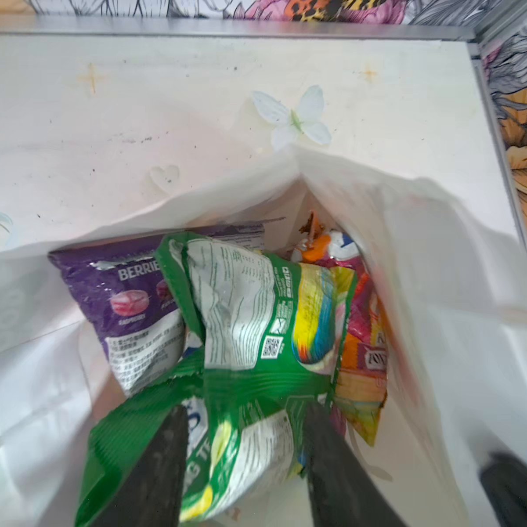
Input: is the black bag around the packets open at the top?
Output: It's open, but the bag is white, not black.
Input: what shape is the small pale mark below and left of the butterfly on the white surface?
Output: It's heart-shaped.
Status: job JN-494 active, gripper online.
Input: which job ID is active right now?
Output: The active job is JN-494.
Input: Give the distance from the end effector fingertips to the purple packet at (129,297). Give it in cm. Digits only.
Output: 7.2
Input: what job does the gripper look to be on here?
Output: Packing or unpacking a bag of packets
